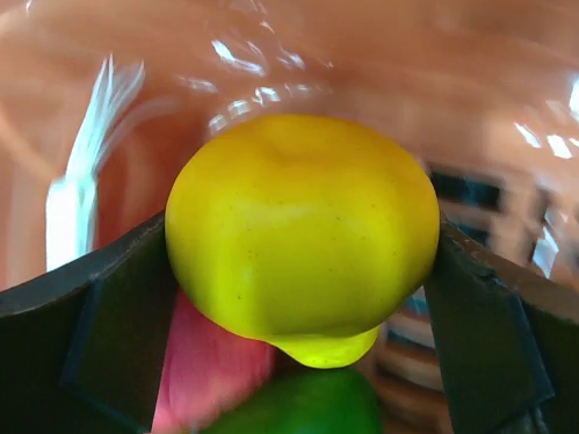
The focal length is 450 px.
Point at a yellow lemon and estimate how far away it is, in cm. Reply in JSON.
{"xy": [302, 217], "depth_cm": 10.3}
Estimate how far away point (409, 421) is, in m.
0.182
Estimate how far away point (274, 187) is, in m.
0.106
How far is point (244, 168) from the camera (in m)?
0.110
